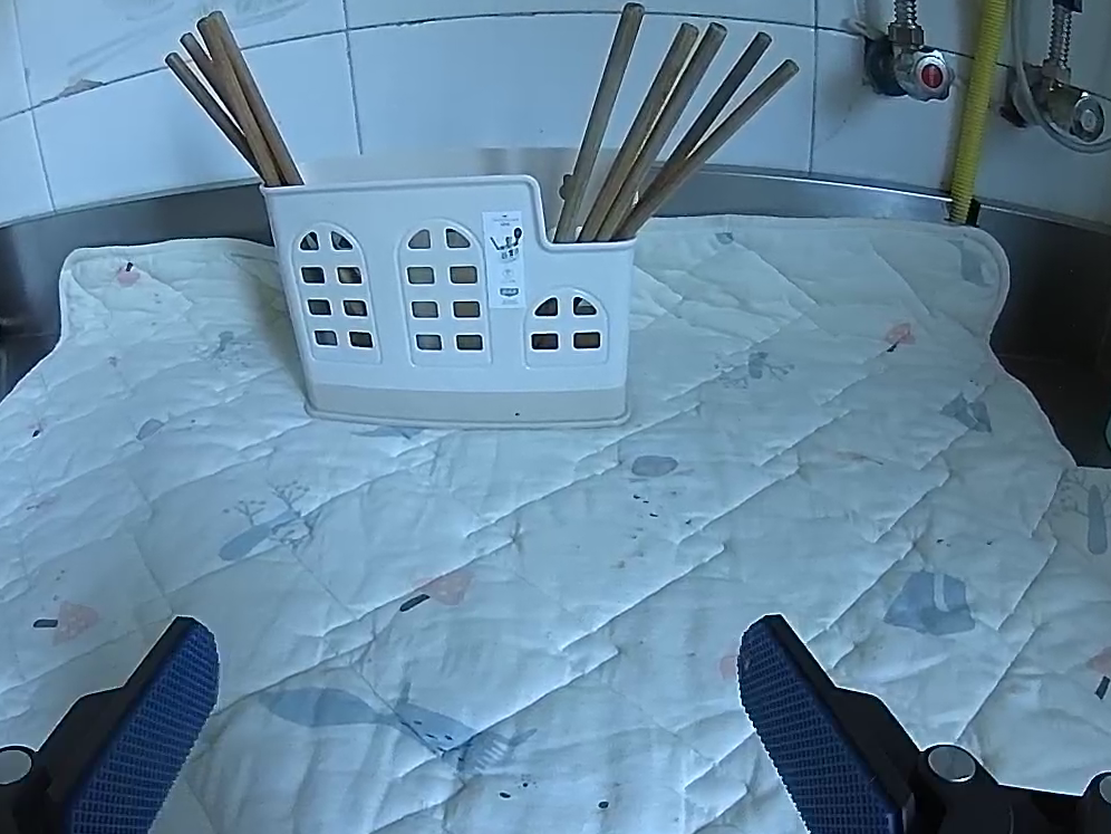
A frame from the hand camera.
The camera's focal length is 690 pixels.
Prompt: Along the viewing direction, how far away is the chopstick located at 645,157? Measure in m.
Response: ~0.28 m

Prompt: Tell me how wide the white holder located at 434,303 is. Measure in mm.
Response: ~187 mm

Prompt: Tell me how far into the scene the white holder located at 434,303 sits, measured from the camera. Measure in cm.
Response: ~35 cm

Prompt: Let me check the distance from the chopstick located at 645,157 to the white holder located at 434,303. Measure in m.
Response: ~0.13 m

